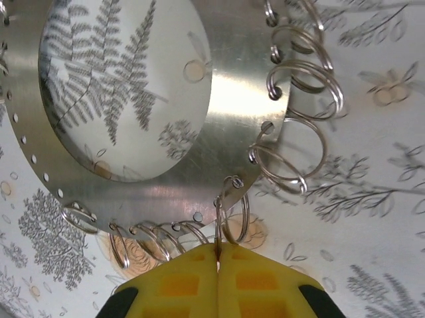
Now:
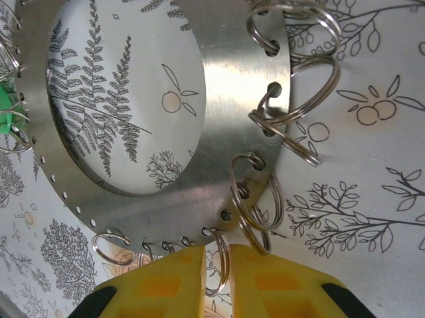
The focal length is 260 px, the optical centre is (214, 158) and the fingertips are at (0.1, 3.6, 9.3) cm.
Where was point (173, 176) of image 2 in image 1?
[187, 146]
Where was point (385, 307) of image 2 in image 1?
[379, 263]
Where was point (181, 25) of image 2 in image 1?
out of view
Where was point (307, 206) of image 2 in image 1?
[320, 176]
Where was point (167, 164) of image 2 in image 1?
[183, 133]
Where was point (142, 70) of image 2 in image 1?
[165, 36]
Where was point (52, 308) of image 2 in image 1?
[27, 284]
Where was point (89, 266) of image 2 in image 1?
[79, 238]
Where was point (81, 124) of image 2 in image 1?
[85, 89]
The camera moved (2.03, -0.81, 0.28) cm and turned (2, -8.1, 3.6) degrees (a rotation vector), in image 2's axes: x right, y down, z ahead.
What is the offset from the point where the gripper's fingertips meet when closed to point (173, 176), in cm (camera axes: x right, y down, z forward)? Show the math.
Same point in image 1: (187, 146)
Lens distortion: small
With the camera's turn undone = (187, 146) rotated by (-2, 8.1, -3.6) degrees = (223, 156)
Shift in x = 223 − 173 = 50 px
Pixels from centre = 223 − 214 = 9 px
Depth = (focal length × move right − pixels from centre × move ahead) / shift = (260 × 2.03 − 9 × 0.28) / 50 = (527.8 − 2.52) / 50 = 525.28 / 50 = 10.5 cm
Right of the camera = (x − centre x) × depth / focal length = (173 − 214) × 10.5 / 260 = -1.7 cm
Down from the camera = (y − centre y) × depth / focal length = (176 − 158) × 10.5 / 260 = 0.7 cm
From the fingertips = (right, down, depth) − fingertips = (-1.7, 0.7, 10.5) − (0.1, 3.6, 9.3) = (-1.8, -2.9, 1.2) cm
Would the fingertips close on that exact spot? no
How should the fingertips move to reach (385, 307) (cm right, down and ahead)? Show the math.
Same point in image 1: (379, 263)
Lens distortion: small
With the camera's turn undone = (379, 263) rotated by (-2, 8.1, -3.6) degrees = (447, 273)
Shift in x = 447 − 385 = 62 px
Pixels from centre = 447 − 214 = 233 px
Depth = (focal length × move right − pixels from centre × move ahead) / shift = (260 × 2.03 − 233 × 0.28) / 62 = (527.8 − 65.24) / 62 = 462.56 / 62 = 7.5 cm
Right of the camera = (x − centre x) × depth / focal length = (385 − 214) × 7.5 / 260 = 4.9 cm
Down from the camera = (y − centre y) × depth / focal length = (307 − 158) × 7.5 / 260 = 4.3 cm
From the fingertips = (right, down, depth) − fingertips = (4.9, 4.3, 7.5) − (0.1, 3.6, 9.3) = (4.8, 0.7, -1.8) cm
Would the fingertips close on that exact spot? maybe
